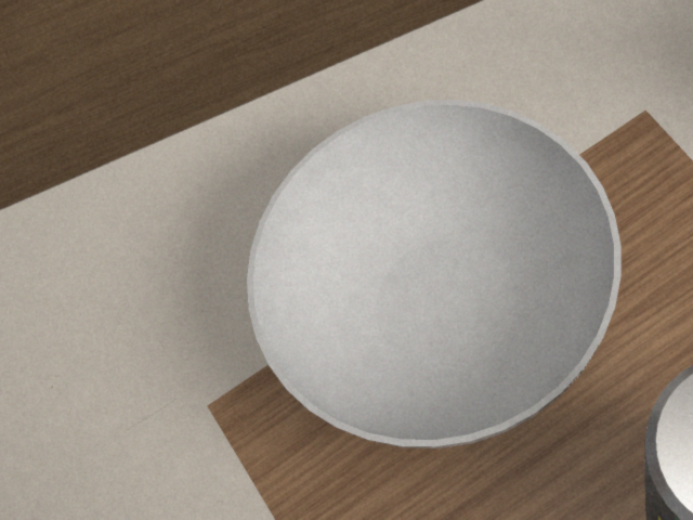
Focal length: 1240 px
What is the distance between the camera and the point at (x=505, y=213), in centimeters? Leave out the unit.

61.9

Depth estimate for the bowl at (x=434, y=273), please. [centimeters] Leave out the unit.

62.0

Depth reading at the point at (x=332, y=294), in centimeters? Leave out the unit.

62.0

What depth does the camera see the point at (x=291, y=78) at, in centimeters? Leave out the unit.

161.1

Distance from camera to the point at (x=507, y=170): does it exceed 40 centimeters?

Yes.

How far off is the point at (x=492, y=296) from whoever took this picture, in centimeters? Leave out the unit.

60.9

